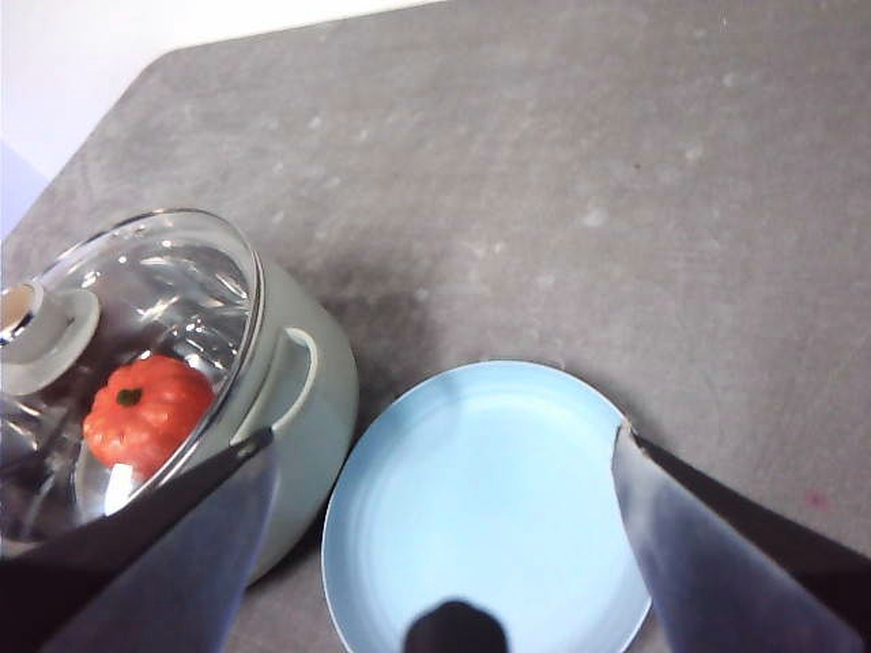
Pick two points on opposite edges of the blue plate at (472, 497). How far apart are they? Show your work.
Actual size ≈ 14.4 cm
Edges: (486, 363), (486, 611)
Size in pixels = 611 − 363 = 248 px
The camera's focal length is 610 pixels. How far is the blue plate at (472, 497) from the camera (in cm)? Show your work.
Depth = focal length × actual size / size in pixels = 610 × 14.4 / 248 = 35.4 cm
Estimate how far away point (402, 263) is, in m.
0.51
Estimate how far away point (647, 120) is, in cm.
49.1
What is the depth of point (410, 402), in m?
0.40
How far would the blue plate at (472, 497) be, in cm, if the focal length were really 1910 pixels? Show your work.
Depth = focal length × actual size / size in pixels = 1910 × 14.4 / 248 = 110.9 cm
